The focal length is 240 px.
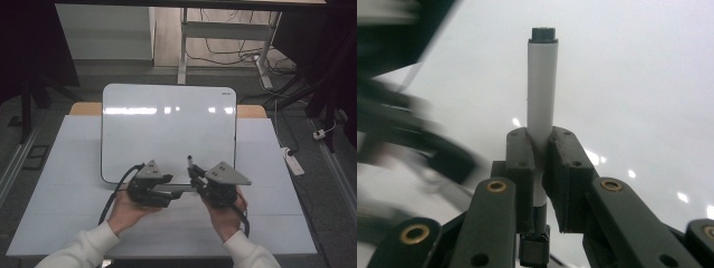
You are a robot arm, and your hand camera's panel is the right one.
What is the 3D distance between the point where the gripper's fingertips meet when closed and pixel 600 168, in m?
0.110

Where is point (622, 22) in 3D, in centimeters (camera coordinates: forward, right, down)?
(24.2, 8.4, -10.8)

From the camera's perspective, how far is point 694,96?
20.1 cm

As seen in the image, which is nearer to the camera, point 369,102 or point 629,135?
point 369,102

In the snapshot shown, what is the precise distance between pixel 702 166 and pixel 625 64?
0.105 metres

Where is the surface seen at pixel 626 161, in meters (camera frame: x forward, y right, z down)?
(0.202, 0.073, 0.022)

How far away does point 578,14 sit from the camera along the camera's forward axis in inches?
10.36

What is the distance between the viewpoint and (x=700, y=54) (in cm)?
20.9

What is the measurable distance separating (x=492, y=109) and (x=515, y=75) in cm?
4.5

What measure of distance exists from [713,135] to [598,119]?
83 mm

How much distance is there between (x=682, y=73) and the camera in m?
0.209

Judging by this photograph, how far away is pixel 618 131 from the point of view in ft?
0.692

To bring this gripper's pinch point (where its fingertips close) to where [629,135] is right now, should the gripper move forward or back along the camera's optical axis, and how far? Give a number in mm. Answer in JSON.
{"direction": "forward", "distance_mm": 94}

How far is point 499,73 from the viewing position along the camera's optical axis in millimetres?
274

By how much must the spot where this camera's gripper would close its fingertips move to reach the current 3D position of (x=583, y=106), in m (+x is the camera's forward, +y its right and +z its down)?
(0.115, 0.044, -0.032)

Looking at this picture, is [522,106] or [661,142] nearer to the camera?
[661,142]

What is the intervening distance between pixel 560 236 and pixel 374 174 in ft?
0.750

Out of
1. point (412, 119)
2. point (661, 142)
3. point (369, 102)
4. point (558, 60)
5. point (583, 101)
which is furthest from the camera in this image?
point (558, 60)

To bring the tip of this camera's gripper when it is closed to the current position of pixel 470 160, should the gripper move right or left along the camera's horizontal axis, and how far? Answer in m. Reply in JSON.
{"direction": "left", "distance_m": 0.047}

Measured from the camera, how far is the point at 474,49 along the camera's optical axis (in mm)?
298

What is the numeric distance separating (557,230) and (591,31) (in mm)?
194

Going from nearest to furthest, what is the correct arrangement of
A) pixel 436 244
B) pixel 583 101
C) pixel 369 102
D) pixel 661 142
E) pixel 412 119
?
pixel 436 244
pixel 369 102
pixel 412 119
pixel 661 142
pixel 583 101

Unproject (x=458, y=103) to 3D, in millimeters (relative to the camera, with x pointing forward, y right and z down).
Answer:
(277, -89, -36)

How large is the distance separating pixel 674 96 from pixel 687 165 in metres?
0.057

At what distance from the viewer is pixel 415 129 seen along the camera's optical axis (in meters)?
0.160

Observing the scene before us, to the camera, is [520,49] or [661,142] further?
[520,49]

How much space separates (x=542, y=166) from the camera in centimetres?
9.8
